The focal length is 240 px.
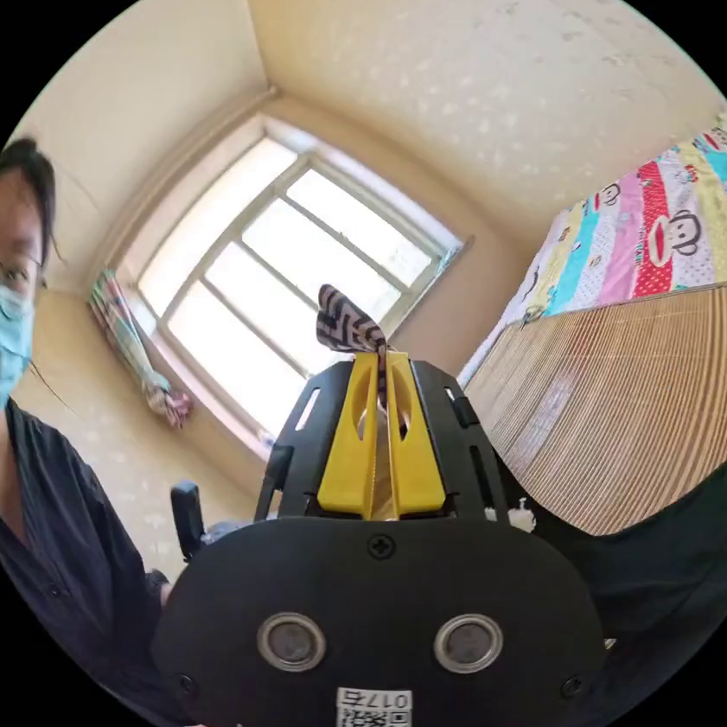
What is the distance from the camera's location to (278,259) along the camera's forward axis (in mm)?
1414

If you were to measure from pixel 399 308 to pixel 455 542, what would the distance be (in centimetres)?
140.9

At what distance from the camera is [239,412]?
1431 mm

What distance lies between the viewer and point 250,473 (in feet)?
4.328

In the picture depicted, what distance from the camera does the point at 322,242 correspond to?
4.613ft

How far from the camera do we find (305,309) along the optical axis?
4.662 feet

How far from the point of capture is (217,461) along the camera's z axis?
1307 millimetres

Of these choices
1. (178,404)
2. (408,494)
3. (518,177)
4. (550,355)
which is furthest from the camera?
(178,404)

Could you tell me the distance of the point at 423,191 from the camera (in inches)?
46.20

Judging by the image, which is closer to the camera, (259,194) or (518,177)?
(518,177)

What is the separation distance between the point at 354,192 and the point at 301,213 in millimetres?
380

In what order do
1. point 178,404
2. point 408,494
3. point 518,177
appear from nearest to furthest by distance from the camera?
point 408,494 < point 518,177 < point 178,404

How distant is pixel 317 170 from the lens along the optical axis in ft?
4.467

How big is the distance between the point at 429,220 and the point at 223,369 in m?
1.577

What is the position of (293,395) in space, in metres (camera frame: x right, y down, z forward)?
(-0.435, 0.198, 1.460)

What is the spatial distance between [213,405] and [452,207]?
1.859 metres

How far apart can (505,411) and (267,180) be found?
198.7 centimetres

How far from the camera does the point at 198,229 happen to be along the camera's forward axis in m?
1.414

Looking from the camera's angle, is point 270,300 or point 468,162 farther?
point 270,300

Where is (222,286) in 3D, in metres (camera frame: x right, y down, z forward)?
(-0.948, -0.504, 1.422)

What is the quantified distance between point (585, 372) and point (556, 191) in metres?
1.006

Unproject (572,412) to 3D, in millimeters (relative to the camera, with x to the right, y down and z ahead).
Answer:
(390, 96, 343)

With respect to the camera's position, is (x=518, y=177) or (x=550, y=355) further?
(x=518, y=177)
